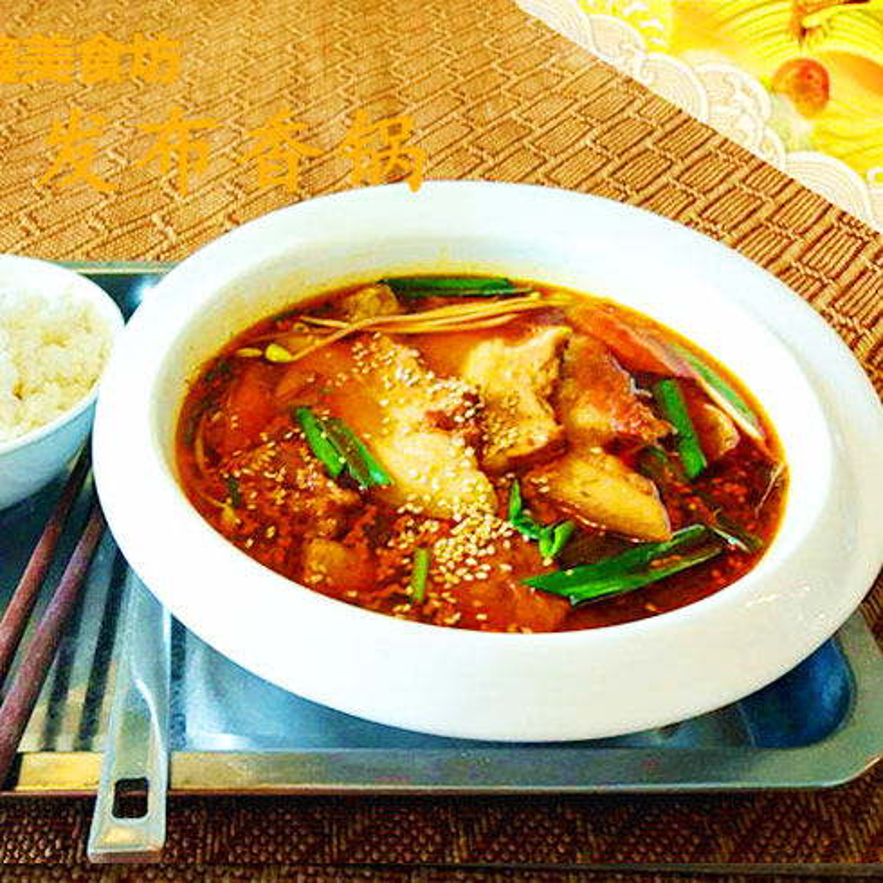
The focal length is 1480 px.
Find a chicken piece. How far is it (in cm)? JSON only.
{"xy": [426, 435], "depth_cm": 43.5}
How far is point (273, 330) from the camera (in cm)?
47.3
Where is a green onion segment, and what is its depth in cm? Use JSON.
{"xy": [631, 566], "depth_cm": 41.5}
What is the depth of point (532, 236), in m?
0.482
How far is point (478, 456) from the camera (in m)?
0.437
